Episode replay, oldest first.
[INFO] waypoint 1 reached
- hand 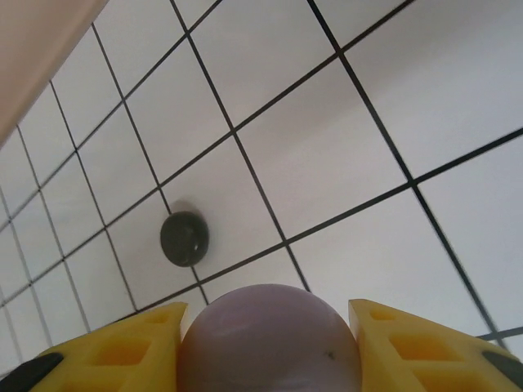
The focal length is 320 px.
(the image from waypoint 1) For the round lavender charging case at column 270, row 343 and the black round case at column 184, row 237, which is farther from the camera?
The black round case.
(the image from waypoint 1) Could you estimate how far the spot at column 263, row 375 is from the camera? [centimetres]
7.6 centimeters.
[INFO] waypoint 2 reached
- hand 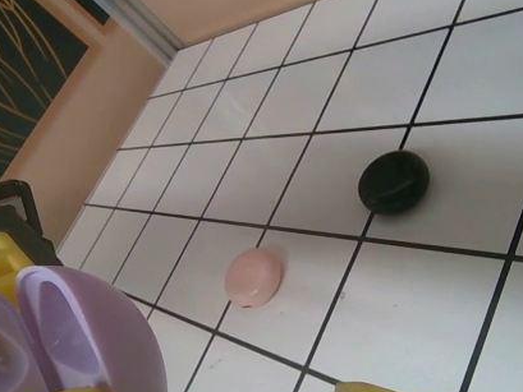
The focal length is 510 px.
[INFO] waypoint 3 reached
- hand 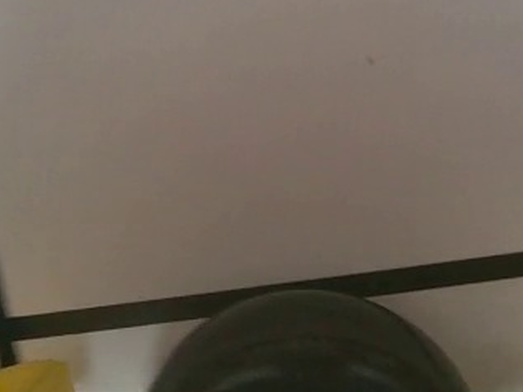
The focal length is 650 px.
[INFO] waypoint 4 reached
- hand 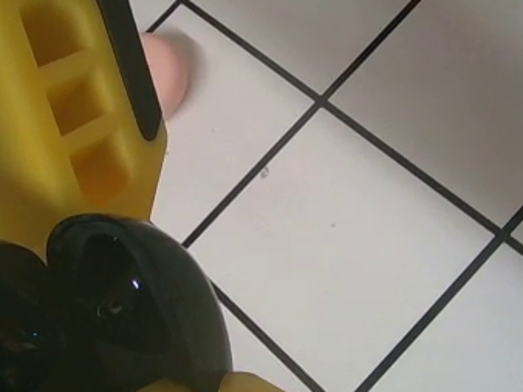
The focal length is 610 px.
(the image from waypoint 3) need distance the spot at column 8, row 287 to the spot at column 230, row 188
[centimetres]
3.8 centimeters.
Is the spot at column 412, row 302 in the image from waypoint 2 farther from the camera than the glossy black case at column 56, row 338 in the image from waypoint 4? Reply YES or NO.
YES.
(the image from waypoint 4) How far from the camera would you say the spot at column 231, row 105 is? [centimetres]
30.5 centimeters.
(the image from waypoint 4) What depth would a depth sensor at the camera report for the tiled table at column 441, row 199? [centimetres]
27.6 centimeters.
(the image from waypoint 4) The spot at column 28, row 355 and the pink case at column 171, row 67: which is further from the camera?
The pink case at column 171, row 67.
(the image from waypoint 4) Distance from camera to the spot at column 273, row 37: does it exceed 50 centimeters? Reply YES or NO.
NO.
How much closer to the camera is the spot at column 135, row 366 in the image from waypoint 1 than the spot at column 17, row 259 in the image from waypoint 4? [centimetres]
2.1 centimeters.
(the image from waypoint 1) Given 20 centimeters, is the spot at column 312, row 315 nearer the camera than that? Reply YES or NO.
YES.
